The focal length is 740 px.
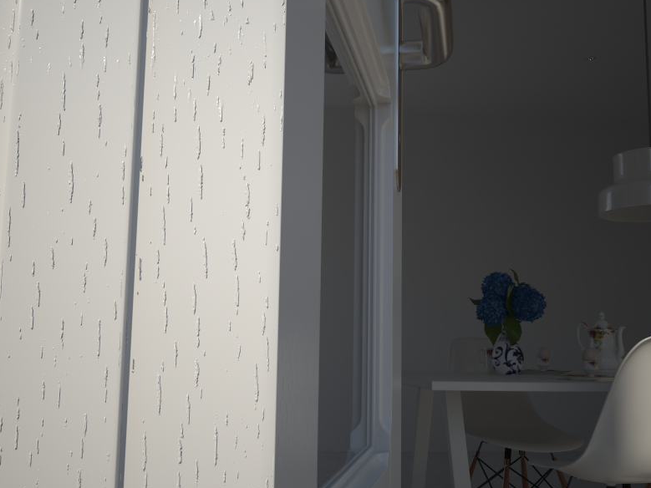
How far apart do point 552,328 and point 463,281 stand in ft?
2.60

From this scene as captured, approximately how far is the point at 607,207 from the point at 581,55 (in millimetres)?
2317

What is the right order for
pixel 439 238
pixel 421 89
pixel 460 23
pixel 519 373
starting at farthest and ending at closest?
1. pixel 439 238
2. pixel 421 89
3. pixel 460 23
4. pixel 519 373

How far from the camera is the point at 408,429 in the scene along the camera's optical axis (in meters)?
5.44

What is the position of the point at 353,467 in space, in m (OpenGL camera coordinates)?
(0.02, -0.17, -0.56)

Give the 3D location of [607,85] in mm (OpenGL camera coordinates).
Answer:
(1954, 1096, -5160)

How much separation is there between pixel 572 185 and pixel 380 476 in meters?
5.66

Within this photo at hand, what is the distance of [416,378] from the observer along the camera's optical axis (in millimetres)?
2218

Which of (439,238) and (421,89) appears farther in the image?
(439,238)

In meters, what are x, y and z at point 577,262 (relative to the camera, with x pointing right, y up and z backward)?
(1.96, -0.15, -5.82)

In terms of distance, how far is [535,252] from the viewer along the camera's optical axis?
19.0ft

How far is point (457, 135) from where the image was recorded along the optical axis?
19.0 ft

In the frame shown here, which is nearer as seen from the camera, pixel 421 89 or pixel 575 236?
pixel 421 89

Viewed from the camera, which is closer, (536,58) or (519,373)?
(519,373)

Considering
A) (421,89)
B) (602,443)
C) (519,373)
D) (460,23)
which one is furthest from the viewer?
(421,89)

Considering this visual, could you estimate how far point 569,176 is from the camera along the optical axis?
5.91 m

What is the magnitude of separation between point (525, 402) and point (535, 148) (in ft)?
10.5

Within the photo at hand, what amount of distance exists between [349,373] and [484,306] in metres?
3.00

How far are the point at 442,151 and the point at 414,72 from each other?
971 millimetres

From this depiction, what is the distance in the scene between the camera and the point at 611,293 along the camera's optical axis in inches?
230

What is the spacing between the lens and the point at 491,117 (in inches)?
231

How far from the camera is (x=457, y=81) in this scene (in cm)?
512

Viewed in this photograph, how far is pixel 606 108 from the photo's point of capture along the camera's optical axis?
564cm
